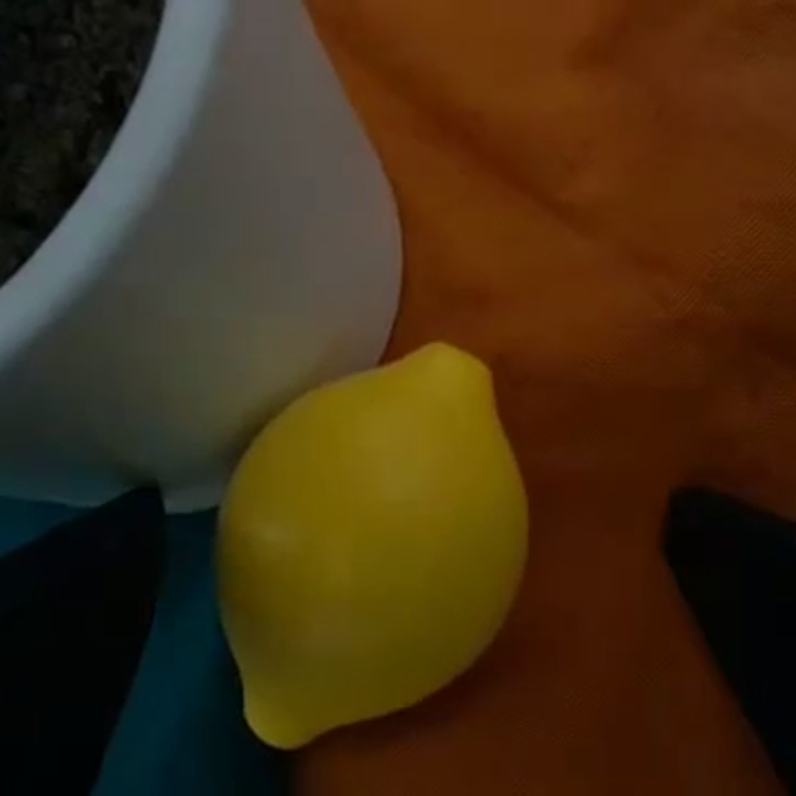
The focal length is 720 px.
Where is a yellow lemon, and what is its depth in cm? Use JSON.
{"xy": [374, 542], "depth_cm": 9.1}
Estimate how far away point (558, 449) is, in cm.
11.2
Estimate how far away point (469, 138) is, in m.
0.129
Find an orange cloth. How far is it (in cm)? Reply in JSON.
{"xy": [706, 222], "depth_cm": 10.8}
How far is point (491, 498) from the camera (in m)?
0.094
